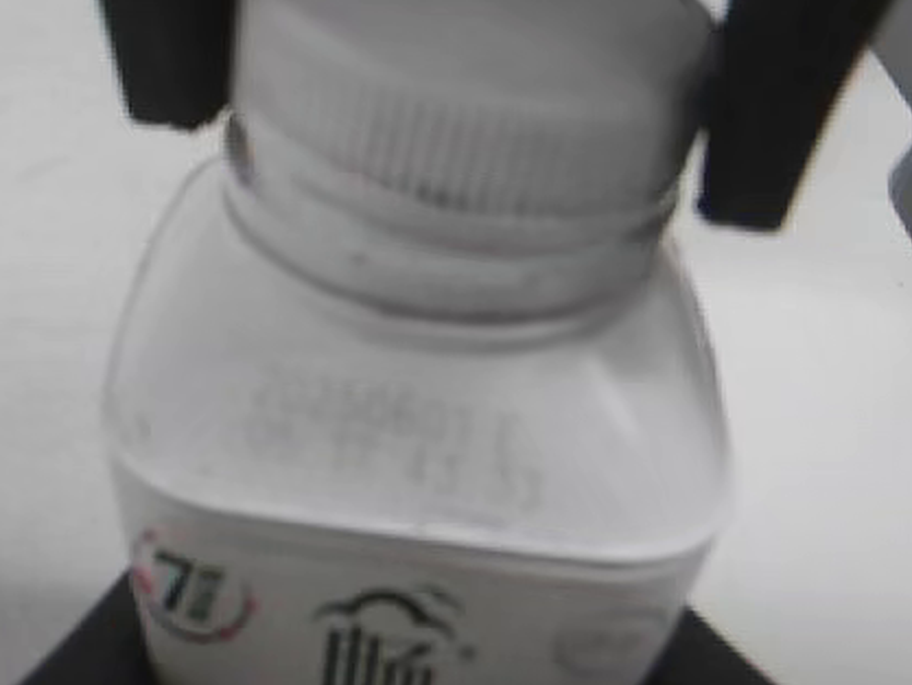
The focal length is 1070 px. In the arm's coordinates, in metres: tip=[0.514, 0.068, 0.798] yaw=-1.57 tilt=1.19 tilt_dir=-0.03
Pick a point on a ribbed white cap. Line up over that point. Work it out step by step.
Ribbed white cap: pixel (473, 64)
Going straight down, the gripper lands at: (385, 629)
Gap right in the picture: about 0.001 m
Gap up in the picture: about 0.003 m
Picture right, in the arm's axes = (cos(yaw), sin(yaw)) = (cos(-1.57), sin(-1.57)) = (0.001, -1.000)
Picture up, in the arm's axes = (-sin(yaw), cos(yaw)) = (1.000, 0.001)
Move = gap right * picture right + gap up * picture up = 0.001 * (0.001, -1.000) + 0.003 * (1.000, 0.001) = (0.003, -0.001) m
Target = tip + move = (0.514, 0.068) + (0.003, -0.001) = (0.517, 0.067) m
Length of the move = sqrt(0.003^2 + (-0.001)^2) = 0.003 m
Already lined up (within 0.02 m)? 0.003 < 0.02, so yes
